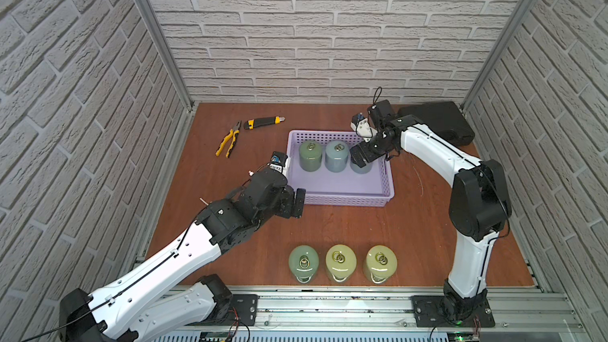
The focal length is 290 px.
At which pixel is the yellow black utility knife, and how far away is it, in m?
(249, 125), 1.139 m
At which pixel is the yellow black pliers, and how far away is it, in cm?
(232, 136), 109.9 cm
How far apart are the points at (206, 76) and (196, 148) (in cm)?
29.1
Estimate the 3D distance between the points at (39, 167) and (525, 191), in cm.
127.3
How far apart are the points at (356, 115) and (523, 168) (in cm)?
56.9
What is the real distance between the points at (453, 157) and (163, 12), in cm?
95.9
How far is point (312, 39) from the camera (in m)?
1.037
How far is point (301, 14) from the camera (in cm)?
96.1
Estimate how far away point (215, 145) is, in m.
1.090
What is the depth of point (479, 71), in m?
1.127
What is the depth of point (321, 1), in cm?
92.6
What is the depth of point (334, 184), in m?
0.998
